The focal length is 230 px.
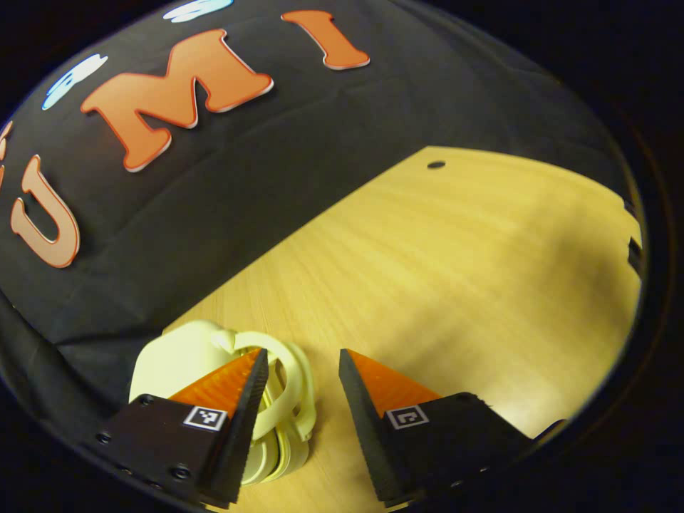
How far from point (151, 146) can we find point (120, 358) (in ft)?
2.66

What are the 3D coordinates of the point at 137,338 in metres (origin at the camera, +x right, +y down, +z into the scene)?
(-0.700, 0.334, 0.506)

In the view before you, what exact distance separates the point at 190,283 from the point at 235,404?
59.6 cm

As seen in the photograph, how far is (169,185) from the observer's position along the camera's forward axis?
1.220ft

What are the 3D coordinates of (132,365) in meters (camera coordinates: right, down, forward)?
(-0.739, 0.465, 0.469)

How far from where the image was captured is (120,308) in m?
0.43

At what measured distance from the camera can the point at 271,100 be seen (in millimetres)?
382

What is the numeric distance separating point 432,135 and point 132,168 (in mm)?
875

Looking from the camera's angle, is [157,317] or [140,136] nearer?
[140,136]

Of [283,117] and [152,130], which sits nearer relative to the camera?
[152,130]

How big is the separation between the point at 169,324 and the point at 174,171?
55.3 centimetres

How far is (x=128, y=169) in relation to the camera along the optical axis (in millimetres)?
287

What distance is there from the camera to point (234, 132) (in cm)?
38.6

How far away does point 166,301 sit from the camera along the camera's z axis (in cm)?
51.6

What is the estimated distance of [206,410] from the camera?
5.4 centimetres

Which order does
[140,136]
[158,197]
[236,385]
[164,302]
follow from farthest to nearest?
[164,302] > [158,197] > [140,136] > [236,385]

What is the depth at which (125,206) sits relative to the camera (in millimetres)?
334

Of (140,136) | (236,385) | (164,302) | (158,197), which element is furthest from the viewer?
(164,302)

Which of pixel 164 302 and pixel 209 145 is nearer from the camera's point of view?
pixel 209 145

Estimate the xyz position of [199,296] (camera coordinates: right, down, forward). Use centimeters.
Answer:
(-41.2, 13.6, 56.4)

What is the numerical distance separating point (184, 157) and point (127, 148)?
0.15 m

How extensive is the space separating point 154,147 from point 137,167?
0.202 feet

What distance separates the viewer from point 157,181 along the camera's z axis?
1.147 ft
